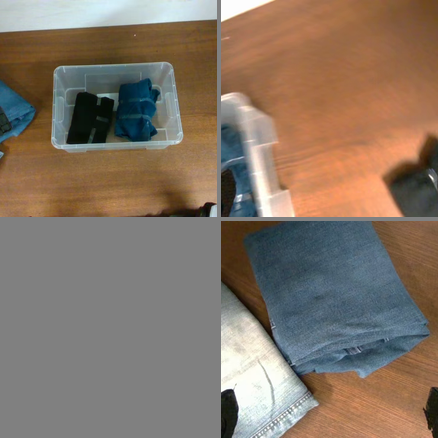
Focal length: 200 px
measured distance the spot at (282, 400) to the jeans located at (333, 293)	15.2 centimeters
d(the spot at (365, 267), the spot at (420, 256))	12.2 centimeters
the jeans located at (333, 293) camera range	25.0 centimeters
